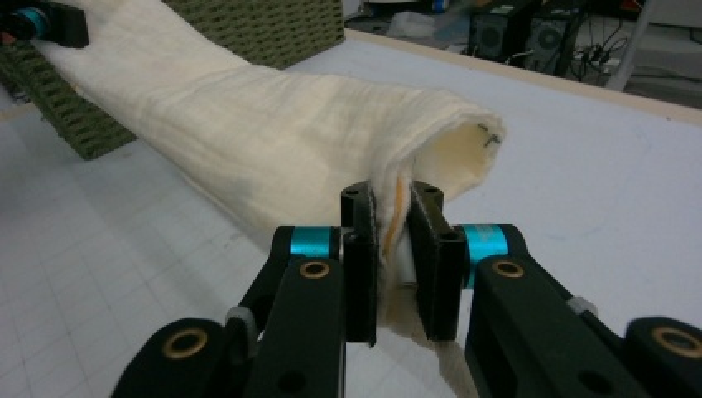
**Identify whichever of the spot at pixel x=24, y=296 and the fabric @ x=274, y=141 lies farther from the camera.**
spot at pixel x=24, y=296

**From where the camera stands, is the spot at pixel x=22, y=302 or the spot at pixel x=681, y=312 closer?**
spot at pixel x=681, y=312

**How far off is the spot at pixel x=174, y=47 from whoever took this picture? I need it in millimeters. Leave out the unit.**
223

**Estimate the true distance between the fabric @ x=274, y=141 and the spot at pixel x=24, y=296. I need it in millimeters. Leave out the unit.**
228

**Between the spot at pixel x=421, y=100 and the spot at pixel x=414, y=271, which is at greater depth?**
spot at pixel x=421, y=100

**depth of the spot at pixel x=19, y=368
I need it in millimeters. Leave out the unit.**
203

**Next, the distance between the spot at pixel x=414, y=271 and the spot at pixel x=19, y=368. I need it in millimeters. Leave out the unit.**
247

